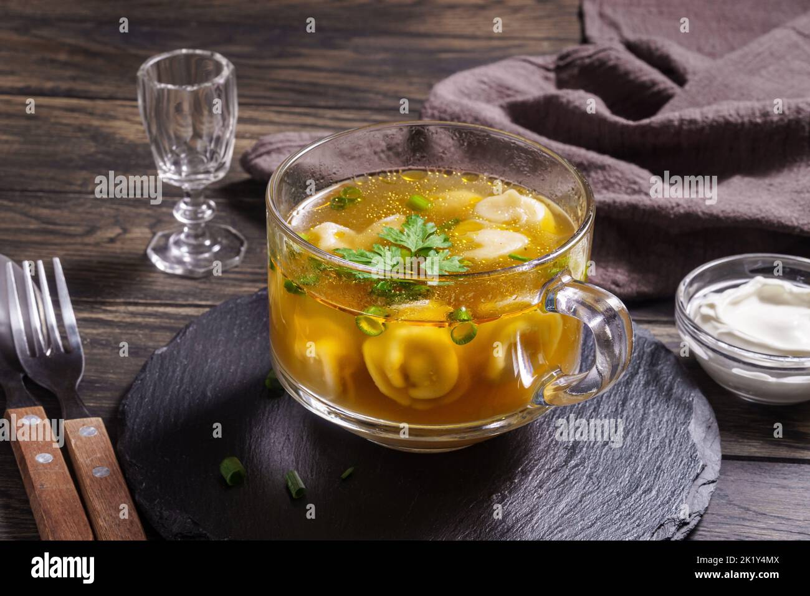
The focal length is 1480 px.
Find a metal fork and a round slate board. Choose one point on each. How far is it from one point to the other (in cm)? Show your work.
Metal fork: at (75, 411), depth: about 56.0 cm
Round slate board: at (402, 480), depth: about 53.6 cm
Gap across the image: about 12.6 cm
Depth gap = 56.0 - 53.6 = 2.4 cm
Total distance = sqrt(gap across the image^2 + depth gap^2) = sqrt(12.6^2 + 2.4^2) = 12.8 cm
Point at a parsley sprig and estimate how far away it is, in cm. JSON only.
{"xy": [412, 245], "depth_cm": 52.4}
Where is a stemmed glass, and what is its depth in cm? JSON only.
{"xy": [191, 153], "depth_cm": 69.5}
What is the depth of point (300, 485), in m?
0.528
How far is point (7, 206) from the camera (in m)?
0.707
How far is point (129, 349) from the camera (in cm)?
61.1
